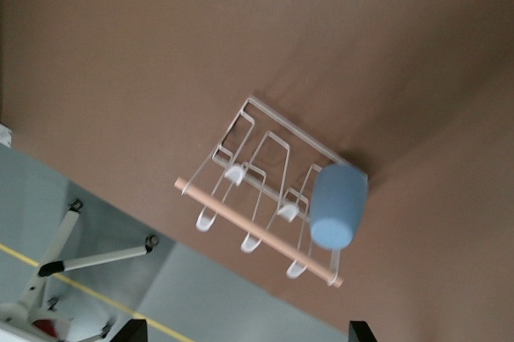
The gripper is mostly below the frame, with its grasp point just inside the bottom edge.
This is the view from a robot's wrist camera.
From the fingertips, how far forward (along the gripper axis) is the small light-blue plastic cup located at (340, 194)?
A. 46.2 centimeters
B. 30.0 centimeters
B
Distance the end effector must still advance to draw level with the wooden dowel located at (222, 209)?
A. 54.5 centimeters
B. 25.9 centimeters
B
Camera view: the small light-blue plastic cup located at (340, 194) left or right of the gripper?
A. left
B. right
B
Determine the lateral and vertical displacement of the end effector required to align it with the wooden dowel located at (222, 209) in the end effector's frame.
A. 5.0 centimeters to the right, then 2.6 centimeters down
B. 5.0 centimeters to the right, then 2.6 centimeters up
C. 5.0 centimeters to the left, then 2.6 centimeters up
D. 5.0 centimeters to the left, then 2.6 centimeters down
C
